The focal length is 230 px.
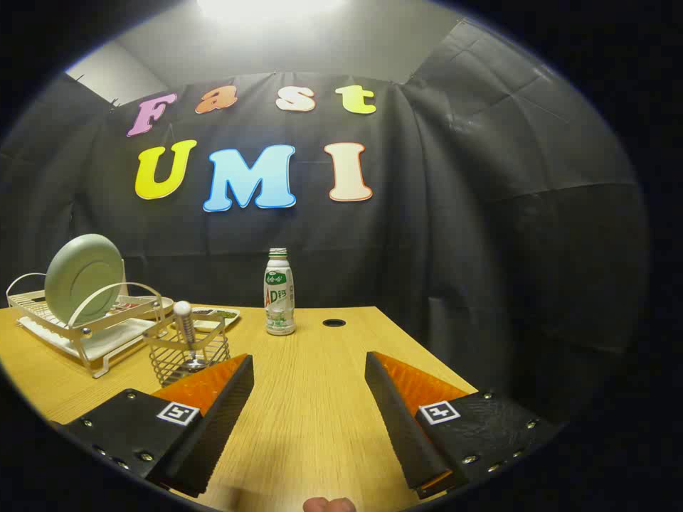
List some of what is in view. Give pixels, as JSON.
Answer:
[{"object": "wire basket", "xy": [187, 352]}, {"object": "white wire dish rack", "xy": [87, 323]}]

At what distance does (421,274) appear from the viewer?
32.17 inches

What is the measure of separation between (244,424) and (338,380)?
0.468 feet

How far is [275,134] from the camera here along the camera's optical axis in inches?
31.37

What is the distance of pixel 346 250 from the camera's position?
2.715ft

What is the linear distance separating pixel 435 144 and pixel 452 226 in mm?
399

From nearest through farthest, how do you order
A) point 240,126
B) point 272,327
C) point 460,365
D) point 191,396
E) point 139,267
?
point 191,396 < point 272,327 < point 460,365 < point 139,267 < point 240,126

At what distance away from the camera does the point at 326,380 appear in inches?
10.37

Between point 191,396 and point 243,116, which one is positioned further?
point 243,116

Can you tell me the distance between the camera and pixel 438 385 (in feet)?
0.310

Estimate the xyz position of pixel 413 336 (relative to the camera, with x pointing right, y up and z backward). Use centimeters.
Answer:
(28.3, -34.7, -81.4)

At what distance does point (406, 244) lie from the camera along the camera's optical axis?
840mm

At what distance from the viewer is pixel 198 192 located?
733mm

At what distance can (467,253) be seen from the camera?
677mm

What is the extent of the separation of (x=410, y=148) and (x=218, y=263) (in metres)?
0.916

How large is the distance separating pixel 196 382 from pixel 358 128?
1060 mm

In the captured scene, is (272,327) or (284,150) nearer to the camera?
(272,327)

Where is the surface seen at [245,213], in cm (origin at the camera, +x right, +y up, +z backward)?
(-33.7, 17.7, -77.0)
